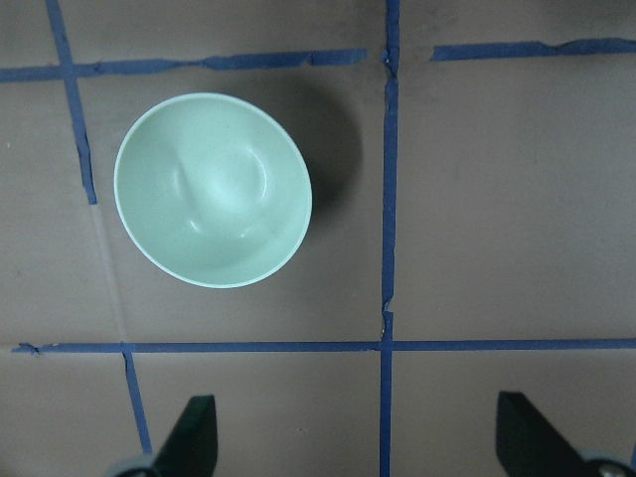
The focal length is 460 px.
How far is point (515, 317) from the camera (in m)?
0.389
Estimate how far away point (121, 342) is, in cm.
42.1
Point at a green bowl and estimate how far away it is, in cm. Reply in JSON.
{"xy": [213, 188], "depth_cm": 36.0}
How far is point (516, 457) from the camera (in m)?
0.132
